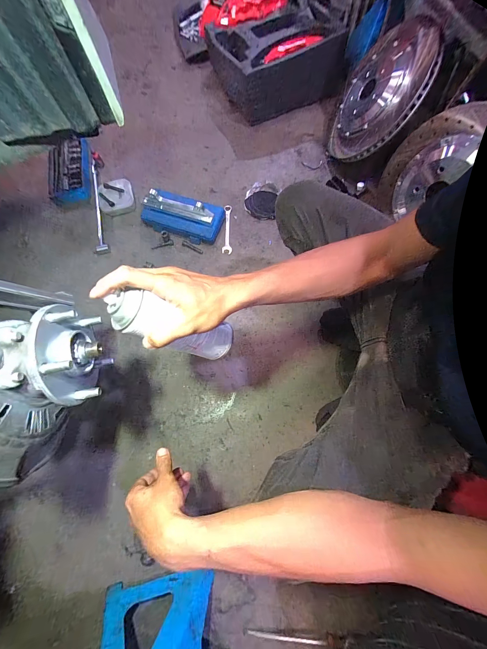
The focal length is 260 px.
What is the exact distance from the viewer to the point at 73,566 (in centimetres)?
63.1

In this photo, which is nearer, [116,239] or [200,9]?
[116,239]

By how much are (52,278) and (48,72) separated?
631 millimetres

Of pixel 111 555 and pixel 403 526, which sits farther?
pixel 111 555

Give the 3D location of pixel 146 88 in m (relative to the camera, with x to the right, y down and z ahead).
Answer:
(-0.409, -0.993, 1.096)

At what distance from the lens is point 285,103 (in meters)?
1.06

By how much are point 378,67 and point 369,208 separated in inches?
28.32

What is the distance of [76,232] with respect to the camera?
970mm

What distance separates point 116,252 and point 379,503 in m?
0.93

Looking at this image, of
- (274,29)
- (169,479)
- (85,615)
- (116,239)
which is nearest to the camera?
(169,479)

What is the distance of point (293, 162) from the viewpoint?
981 mm

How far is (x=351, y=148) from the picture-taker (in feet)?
2.88

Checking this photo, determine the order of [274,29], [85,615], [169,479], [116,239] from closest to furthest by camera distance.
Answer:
[169,479] → [85,615] → [116,239] → [274,29]

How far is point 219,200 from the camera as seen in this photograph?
93.6cm

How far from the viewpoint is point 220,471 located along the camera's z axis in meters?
0.68

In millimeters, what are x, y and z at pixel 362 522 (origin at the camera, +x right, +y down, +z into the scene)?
(133, 220, 289)

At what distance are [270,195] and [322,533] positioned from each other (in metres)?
0.93

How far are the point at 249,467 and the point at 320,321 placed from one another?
0.45 metres

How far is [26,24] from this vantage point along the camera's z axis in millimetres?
343

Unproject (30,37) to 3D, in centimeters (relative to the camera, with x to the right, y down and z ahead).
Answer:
(-29.2, -39.3, 35.7)

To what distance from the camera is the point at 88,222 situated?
0.97 metres

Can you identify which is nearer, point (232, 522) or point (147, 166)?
point (232, 522)

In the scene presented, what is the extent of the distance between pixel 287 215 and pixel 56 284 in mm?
797
